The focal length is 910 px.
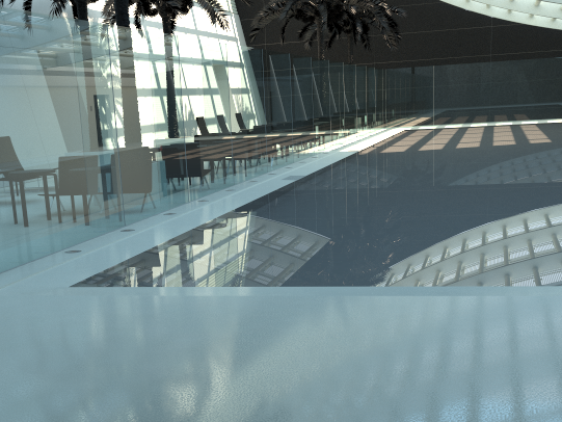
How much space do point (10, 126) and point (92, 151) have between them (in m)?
2.05

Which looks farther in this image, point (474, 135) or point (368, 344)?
point (474, 135)

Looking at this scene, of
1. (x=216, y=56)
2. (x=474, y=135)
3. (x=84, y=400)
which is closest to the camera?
(x=84, y=400)

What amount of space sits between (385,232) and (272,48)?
118 feet

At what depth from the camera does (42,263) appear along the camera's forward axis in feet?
32.1

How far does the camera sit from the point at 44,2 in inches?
1006

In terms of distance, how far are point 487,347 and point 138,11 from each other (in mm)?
23684

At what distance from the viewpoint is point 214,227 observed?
12.4 meters

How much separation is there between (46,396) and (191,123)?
10849 millimetres

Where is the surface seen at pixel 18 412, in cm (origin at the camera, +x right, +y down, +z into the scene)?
(-144, 109, 477)

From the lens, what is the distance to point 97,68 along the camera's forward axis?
11.9 meters

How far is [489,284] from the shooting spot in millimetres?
7801

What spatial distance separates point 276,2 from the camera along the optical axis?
33.9 metres

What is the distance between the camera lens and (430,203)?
13.8 metres

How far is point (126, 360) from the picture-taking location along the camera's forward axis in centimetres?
573

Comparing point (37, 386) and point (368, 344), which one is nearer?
point (37, 386)

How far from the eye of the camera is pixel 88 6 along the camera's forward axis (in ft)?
93.4

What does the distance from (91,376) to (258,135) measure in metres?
14.9

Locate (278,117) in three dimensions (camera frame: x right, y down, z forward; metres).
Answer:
(-0.07, -2.14, 22.01)

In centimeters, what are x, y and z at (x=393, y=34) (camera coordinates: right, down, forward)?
(477, -742, 4116)

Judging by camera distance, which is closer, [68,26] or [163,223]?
[68,26]

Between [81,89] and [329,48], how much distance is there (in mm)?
33879

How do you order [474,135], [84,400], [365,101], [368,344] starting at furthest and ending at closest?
[365,101], [474,135], [368,344], [84,400]
